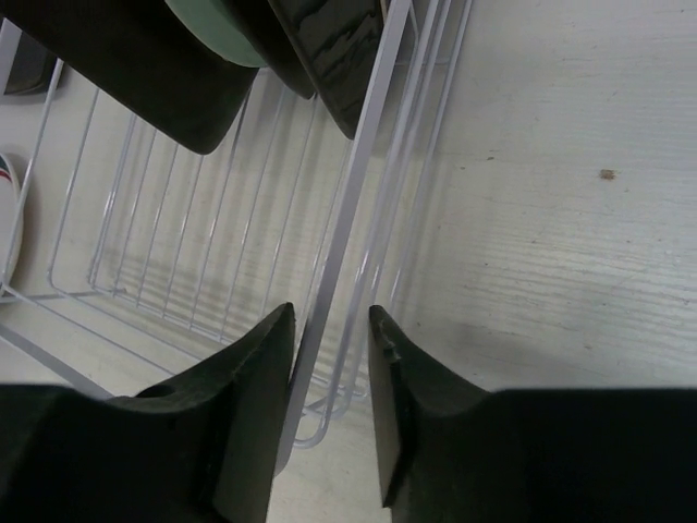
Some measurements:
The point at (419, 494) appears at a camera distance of 6 cm.
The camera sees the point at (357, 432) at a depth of 25 cm.
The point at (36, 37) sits 17 cm from the camera.
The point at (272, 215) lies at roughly 30 cm from the camera.
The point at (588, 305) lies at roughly 20 cm from the camera.
